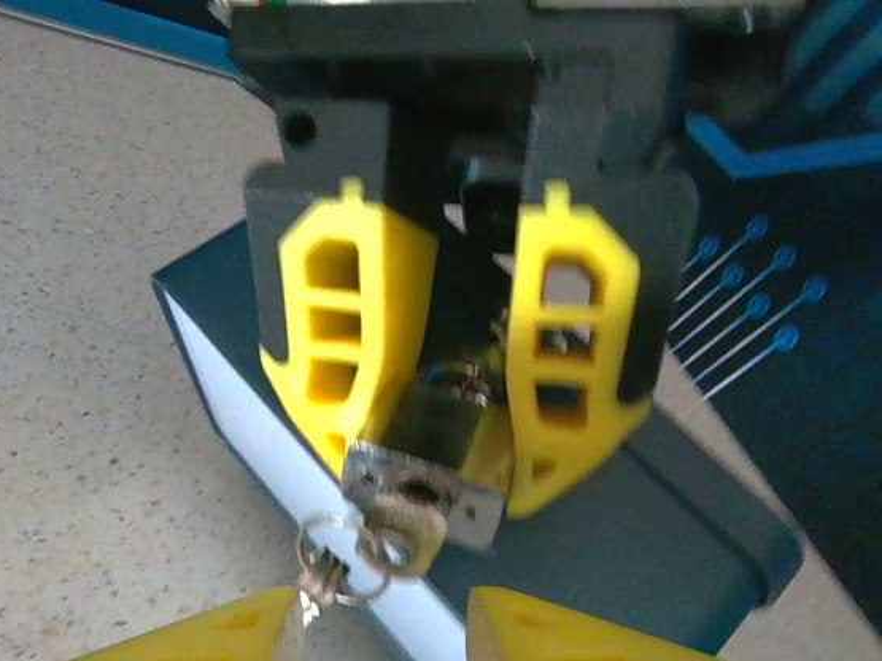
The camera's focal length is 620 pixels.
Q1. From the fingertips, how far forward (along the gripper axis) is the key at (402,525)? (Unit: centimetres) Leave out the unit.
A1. 2.4

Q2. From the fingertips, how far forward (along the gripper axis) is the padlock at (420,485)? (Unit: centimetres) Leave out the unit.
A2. 2.8

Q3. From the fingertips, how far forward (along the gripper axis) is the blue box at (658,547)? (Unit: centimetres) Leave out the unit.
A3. 4.4

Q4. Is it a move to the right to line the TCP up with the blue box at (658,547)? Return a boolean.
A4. True

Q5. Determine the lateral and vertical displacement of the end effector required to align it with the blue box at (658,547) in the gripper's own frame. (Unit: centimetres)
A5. right by 6.3; down by 2.4

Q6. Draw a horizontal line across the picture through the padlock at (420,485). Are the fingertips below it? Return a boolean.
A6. True

